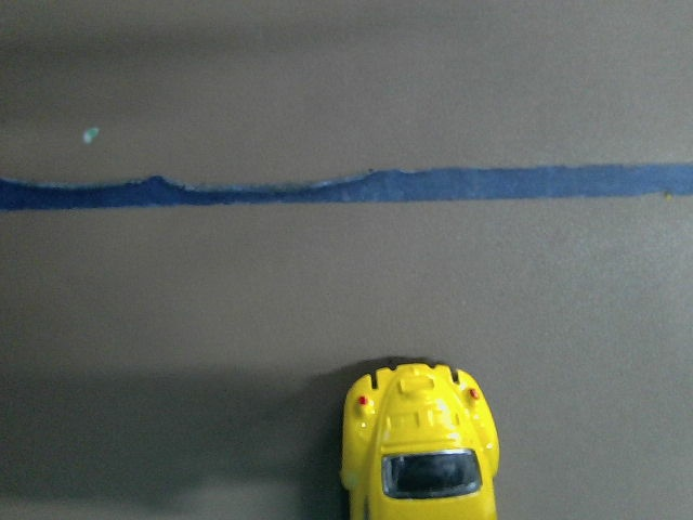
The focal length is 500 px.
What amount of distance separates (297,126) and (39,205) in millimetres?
80

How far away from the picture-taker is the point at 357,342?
0.160 m

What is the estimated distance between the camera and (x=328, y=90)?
0.148 meters

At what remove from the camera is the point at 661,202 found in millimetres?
159

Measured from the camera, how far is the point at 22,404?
15.7 cm

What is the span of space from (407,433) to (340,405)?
32mm

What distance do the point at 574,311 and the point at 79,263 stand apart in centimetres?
15.6

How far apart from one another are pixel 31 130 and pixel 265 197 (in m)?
0.069

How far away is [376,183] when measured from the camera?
153mm

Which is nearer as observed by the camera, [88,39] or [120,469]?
[88,39]

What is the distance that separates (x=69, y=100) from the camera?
0.470ft

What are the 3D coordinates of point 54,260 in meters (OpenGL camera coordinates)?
(-0.088, -0.001, -0.150)

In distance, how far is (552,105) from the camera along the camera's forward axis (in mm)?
152

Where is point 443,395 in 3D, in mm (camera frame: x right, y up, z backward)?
(27, -39, -143)

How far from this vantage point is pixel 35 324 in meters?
0.153

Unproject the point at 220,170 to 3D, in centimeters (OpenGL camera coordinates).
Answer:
(-3.8, 2.6, -14.9)

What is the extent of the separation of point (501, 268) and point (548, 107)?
51 millimetres

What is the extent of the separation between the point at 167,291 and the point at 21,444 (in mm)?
69

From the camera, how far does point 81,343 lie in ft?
0.507
